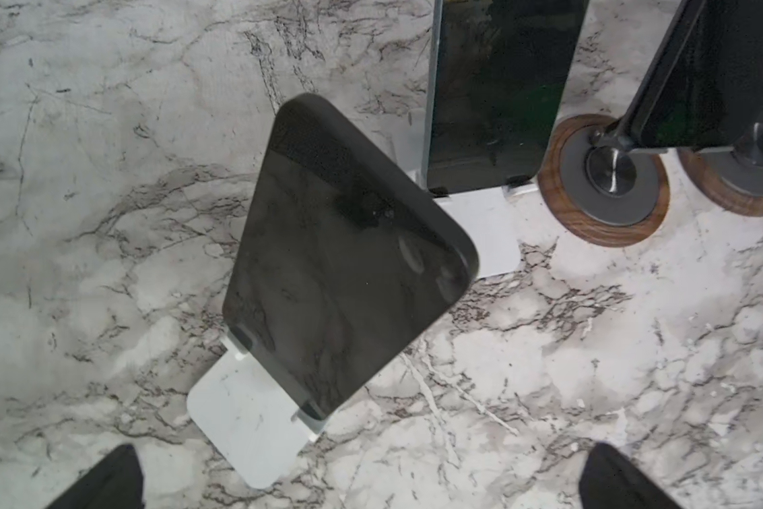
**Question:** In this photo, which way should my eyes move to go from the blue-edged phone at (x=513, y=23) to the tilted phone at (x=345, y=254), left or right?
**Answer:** left

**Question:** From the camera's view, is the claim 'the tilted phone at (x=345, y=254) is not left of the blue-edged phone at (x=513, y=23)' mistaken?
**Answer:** yes

